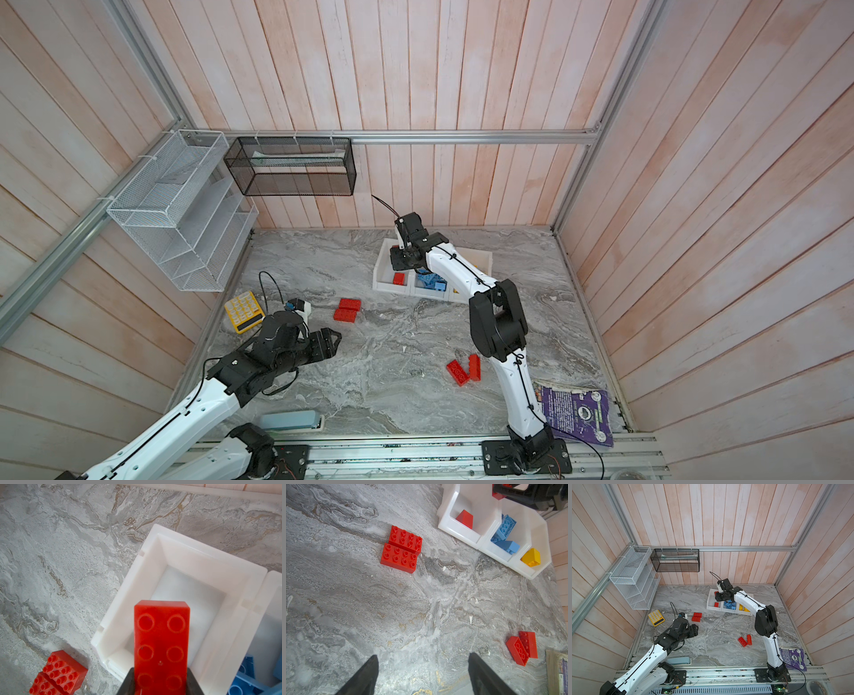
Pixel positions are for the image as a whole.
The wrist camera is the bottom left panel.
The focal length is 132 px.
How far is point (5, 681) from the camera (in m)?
0.252
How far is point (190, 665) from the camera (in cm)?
18.7
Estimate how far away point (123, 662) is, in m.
0.175
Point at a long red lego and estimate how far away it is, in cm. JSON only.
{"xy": [162, 647], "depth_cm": 7.4}
